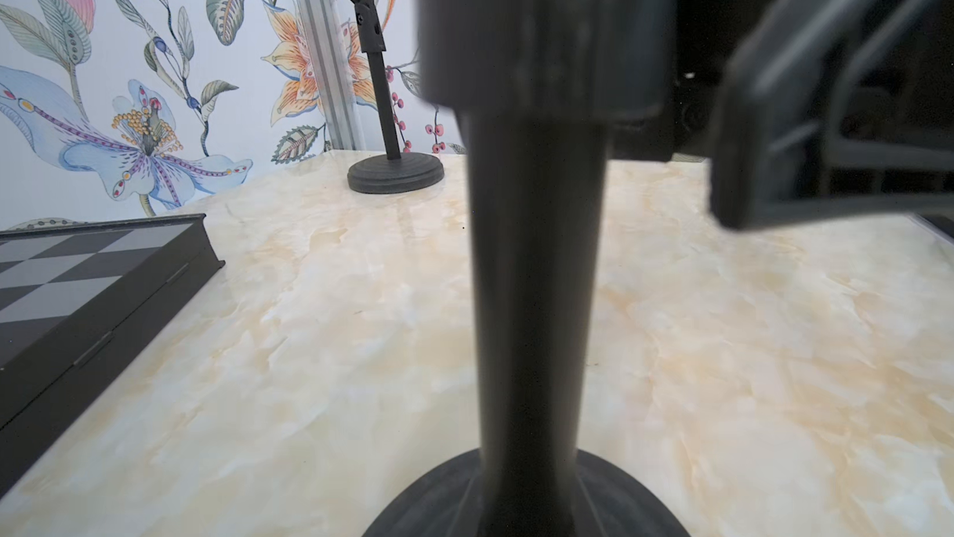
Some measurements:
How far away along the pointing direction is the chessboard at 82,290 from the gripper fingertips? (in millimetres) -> 113 millimetres
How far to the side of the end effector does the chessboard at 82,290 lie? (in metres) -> Left 0.227 metres
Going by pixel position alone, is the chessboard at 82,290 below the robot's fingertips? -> No
